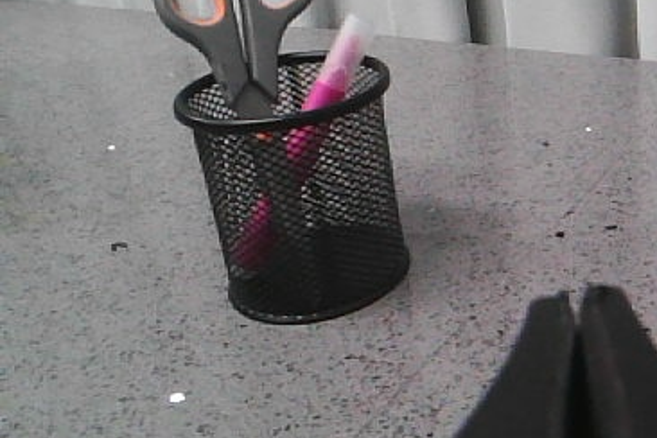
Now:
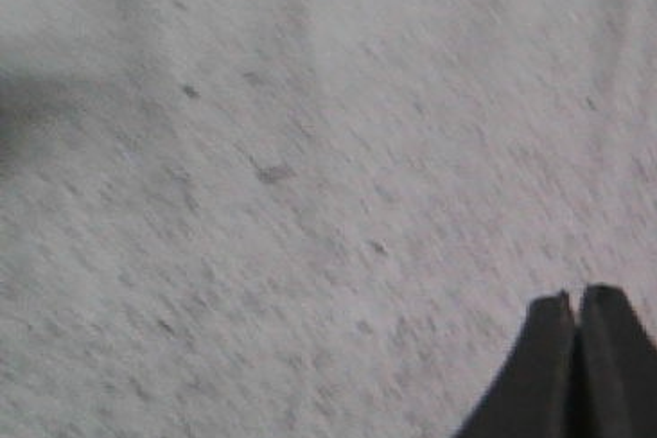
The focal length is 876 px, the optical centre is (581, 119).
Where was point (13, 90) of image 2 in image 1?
[420, 214]
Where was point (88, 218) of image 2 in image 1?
[483, 346]
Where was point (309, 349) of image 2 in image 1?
out of view
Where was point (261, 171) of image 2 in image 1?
hidden
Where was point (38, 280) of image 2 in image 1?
[448, 401]
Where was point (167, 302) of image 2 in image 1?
out of view
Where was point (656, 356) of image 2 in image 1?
on the gripper
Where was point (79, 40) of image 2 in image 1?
[467, 170]
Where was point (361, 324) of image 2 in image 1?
out of view
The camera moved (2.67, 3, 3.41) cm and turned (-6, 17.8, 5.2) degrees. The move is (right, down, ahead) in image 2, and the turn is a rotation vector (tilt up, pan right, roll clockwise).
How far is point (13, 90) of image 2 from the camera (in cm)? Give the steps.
Match in image 1: (420, 214)
Lens distortion: too large to triangulate
Depth by eye ≈ 38.4 cm
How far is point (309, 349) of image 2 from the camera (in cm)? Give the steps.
Match in image 1: out of view, so can't triangulate
Depth by eye ≈ 24.4 cm
